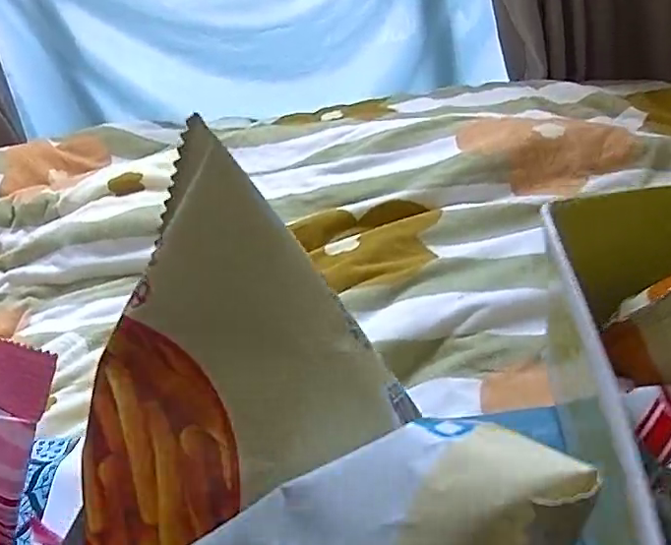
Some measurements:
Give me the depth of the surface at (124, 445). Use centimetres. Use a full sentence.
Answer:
Relative to the camera, the surface at (124, 445) sits at a depth of 9.3 centimetres.
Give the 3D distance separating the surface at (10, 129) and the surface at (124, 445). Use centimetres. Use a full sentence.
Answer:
The 3D distance between the surface at (10, 129) and the surface at (124, 445) comes to 146.6 centimetres.
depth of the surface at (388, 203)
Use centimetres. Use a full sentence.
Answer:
The camera sees the surface at (388, 203) at a depth of 86.7 centimetres.
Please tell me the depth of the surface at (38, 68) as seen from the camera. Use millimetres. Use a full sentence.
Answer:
The surface at (38, 68) sits 1371 millimetres from the camera.
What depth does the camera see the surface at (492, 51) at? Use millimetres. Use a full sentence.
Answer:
The surface at (492, 51) lies at roughly 1410 millimetres from the camera.
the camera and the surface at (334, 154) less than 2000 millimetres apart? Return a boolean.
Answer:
True
